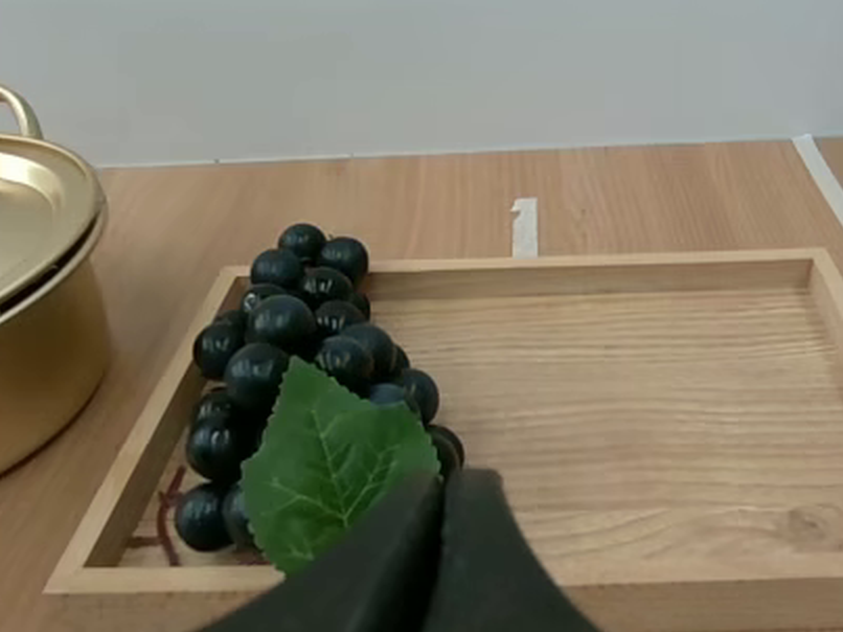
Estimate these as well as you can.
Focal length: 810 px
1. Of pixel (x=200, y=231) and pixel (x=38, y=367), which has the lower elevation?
pixel (x=200, y=231)
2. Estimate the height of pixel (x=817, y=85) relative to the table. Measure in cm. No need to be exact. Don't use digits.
three centimetres
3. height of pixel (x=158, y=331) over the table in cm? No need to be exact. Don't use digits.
zero centimetres
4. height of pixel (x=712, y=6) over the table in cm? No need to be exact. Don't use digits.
eight centimetres
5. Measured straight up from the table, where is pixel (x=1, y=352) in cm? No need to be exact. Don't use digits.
five centimetres
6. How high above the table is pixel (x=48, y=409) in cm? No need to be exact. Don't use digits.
two centimetres
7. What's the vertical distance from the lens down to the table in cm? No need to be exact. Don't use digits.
twenty-two centimetres
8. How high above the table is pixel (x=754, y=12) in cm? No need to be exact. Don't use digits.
eight centimetres
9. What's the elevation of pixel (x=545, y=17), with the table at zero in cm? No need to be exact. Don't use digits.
eight centimetres
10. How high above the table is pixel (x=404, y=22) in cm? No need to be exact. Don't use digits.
eight centimetres
